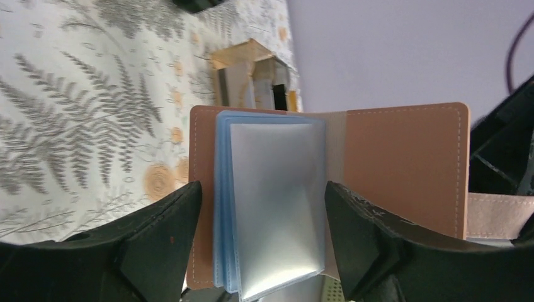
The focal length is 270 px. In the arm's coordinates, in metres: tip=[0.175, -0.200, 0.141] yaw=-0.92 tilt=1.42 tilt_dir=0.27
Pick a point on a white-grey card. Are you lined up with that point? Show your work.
White-grey card: pixel (277, 150)
Where the gripper would land if it went straight down: (96, 198)
Error right in the image ≈ -0.003 m
Error up in the image ≈ 0.020 m
Image right, in the arm's axes = (cos(yaw), sin(yaw)) = (cos(-0.92), sin(-0.92)) = (0.606, -0.796)
Image up, in the arm's axes = (-sin(yaw), cos(yaw)) = (0.796, 0.606)
Move = error right × image right + error up × image up = -0.003 × (0.606, -0.796) + 0.020 × (0.796, 0.606) = (0.014, 0.015) m
Goal = tip + move = (0.175, -0.200) + (0.014, 0.015) = (0.189, -0.185) m
Distance to move = √(0.014² + 0.015²) = 0.021 m
Lined up (within 0.02 m)? 0.021 ≥ 0.02, so no
